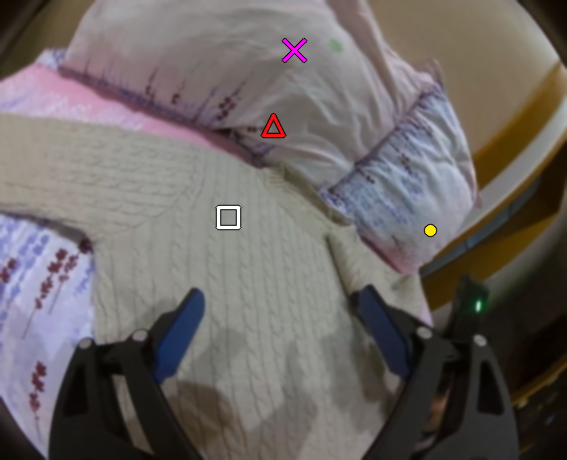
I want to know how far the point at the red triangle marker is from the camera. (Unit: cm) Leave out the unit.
23.9
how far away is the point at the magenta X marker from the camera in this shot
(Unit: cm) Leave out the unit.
17.3
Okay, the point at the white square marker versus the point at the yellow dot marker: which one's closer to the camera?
point at the white square marker
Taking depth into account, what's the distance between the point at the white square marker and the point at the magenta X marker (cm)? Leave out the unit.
19.0
